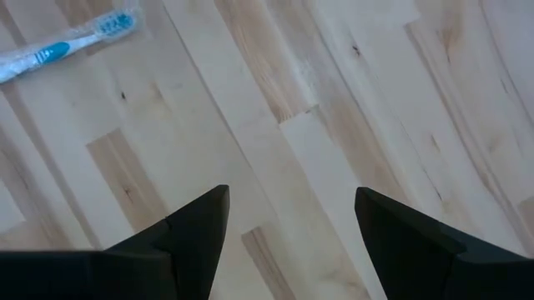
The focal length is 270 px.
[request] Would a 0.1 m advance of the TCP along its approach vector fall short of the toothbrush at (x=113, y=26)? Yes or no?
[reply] Yes
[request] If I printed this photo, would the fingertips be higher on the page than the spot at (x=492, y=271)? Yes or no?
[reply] Yes.
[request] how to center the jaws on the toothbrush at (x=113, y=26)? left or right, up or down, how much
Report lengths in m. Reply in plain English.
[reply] For the TCP to aim directly at the toothbrush at (x=113, y=26), the required in-plane correction is 0.154 m to the left and 0.078 m up.
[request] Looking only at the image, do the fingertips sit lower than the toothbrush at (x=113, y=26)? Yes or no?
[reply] Yes.
